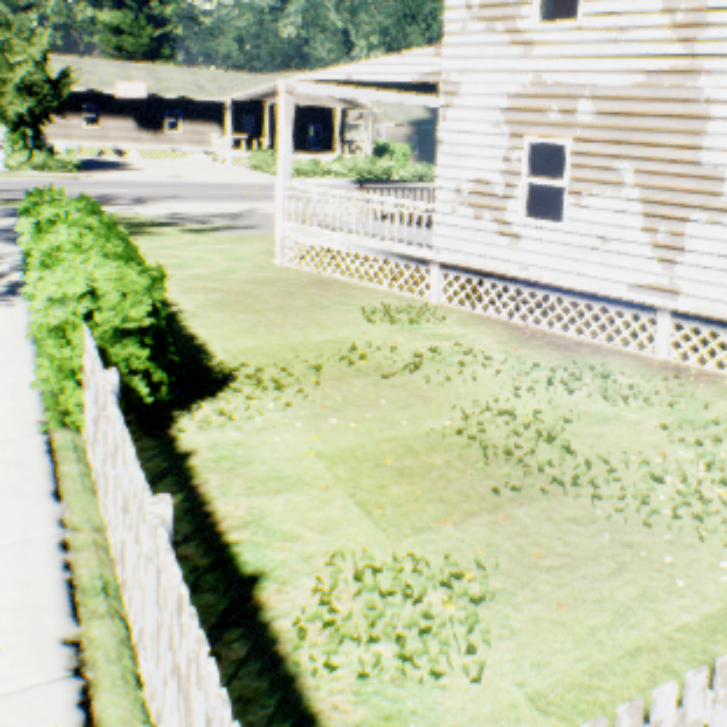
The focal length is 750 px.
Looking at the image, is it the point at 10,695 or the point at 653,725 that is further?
the point at 10,695

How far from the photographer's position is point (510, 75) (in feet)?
41.8

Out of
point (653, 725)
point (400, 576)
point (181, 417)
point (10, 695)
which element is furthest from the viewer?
point (181, 417)

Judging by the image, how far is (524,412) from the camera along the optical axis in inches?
380

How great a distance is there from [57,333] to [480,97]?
8.37m

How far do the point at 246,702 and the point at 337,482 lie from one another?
2.87 m

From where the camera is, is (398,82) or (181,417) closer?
(181,417)

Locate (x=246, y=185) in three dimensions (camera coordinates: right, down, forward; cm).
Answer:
(-569, -908, 3836)

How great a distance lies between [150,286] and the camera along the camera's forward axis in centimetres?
883

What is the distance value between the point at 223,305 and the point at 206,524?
316 inches

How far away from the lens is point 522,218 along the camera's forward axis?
1325cm

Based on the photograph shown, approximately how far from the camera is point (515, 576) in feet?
20.8

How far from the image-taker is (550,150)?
1668cm

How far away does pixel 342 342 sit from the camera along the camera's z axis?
12539 millimetres

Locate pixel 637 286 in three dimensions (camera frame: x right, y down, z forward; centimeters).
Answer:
(453, -125, 1180)

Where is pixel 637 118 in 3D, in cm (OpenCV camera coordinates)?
(441, -395, 1112)

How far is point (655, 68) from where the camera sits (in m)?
10.7

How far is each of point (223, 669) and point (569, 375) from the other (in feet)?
22.8

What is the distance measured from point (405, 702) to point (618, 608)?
5.98ft

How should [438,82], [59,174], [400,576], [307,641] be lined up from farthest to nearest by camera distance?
1. [59,174]
2. [438,82]
3. [400,576]
4. [307,641]

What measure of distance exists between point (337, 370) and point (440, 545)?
15.6 ft

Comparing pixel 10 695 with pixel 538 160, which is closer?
pixel 10 695

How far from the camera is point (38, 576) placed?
6409mm
